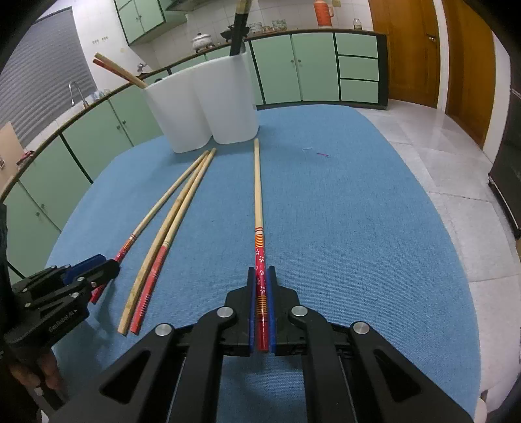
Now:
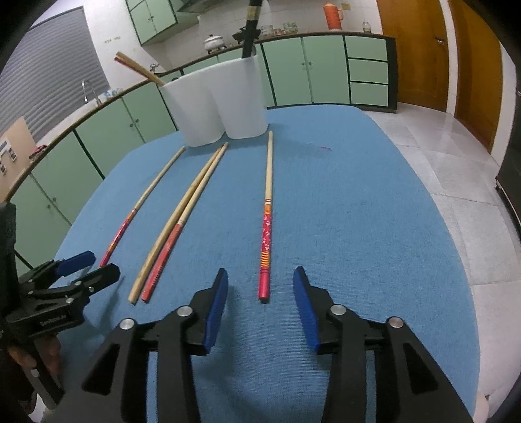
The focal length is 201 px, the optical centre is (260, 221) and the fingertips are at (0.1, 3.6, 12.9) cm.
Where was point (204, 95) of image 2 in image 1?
[189, 96]
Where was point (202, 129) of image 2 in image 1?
[187, 133]
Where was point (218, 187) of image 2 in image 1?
[207, 200]
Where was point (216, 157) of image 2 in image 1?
[203, 166]
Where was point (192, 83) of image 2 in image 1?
[176, 84]
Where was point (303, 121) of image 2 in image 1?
[296, 123]
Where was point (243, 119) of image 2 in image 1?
[232, 121]
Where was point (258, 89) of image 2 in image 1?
[248, 89]
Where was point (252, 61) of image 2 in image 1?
[240, 58]
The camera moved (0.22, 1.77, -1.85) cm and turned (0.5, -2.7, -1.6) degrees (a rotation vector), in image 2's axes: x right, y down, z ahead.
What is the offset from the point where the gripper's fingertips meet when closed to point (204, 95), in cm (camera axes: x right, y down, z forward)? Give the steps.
Same point in image 1: (189, 96)
Lens distortion: too large to triangulate
Estimated depth ≈ 23.8 cm
Right of the camera ≈ -8.1 cm
Down from the camera ≈ -18.1 cm
From the fingertips = (right, down, depth) - fingertips = (-8.1, -18.1, 23.8) - (0.1, 3.6, 12.9) = (-8.2, -21.7, 10.9) cm
Between the fingers? no
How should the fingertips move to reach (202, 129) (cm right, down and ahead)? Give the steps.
Same point in image 1: (187, 133)
Lens distortion: too large to triangulate
Estimated depth ≈ 28.3 cm
Right of the camera ≈ -9.2 cm
Down from the camera ≈ -14.6 cm
From the fingertips = (right, down, depth) - fingertips = (-9.2, -14.6, 28.3) - (0.1, 3.6, 12.9) = (-9.3, -18.2, 15.4) cm
Between the fingers? no
